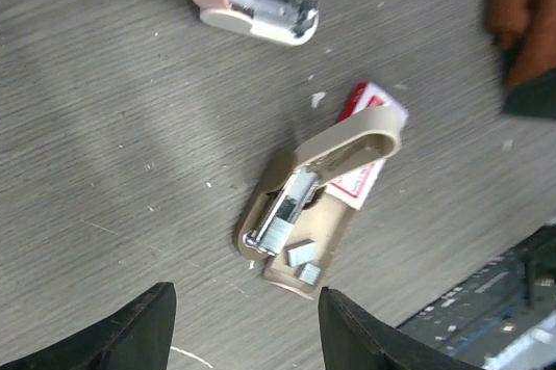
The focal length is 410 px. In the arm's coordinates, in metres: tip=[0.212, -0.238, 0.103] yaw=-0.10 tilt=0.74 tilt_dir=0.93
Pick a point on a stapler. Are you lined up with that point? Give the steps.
Stapler: at (284, 20)
Where the gripper would land if lowered straight down: (177, 236)
Offset right in the image ≈ 0.055 m
Offset up in the image ≈ 0.113 m
Image right, in the arm's axes = (cos(yaw), sin(yaw)) = (cos(-0.10), sin(-0.10)) = (0.995, -0.100)
Image up, in the arm's axes = (-sin(yaw), cos(yaw)) = (0.100, 0.995)
Move = offset right * image right + offset up * image up = 0.055 * (0.995, -0.100) + 0.113 * (0.100, 0.995) = (0.066, 0.107) m
Goal = tip + move = (0.212, -0.238) + (0.066, 0.107) = (0.278, -0.131) m
Length of the move = sqrt(0.066^2 + 0.107^2) = 0.126 m
Lined up (within 0.02 m)? 0.126 >= 0.02, so no
